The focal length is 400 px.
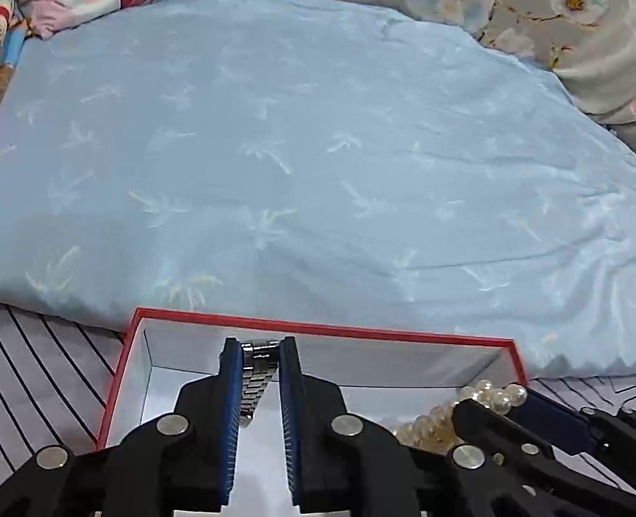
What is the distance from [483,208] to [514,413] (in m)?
0.252

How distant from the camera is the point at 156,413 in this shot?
209mm

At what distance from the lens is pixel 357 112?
444 millimetres

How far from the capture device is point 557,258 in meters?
0.353

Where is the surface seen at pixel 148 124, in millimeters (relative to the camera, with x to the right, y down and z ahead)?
(-157, -127, 332)

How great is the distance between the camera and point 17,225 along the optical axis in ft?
0.729

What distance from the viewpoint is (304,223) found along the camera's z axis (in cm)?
29.5

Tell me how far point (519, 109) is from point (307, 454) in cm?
76.4

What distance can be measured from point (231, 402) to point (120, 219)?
0.208 meters

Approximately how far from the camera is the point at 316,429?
3.32 inches

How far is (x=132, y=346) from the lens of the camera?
0.580 ft

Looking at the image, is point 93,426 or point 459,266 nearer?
point 93,426

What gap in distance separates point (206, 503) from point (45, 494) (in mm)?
32

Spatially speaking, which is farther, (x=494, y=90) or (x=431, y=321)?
(x=494, y=90)

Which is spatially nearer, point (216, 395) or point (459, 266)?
point (216, 395)

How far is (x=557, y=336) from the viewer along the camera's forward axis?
0.278 meters

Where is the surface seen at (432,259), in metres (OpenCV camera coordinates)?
(0.091, 0.001, 0.305)

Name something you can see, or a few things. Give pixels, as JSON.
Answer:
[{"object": "silver metal watch band", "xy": [257, 382]}]
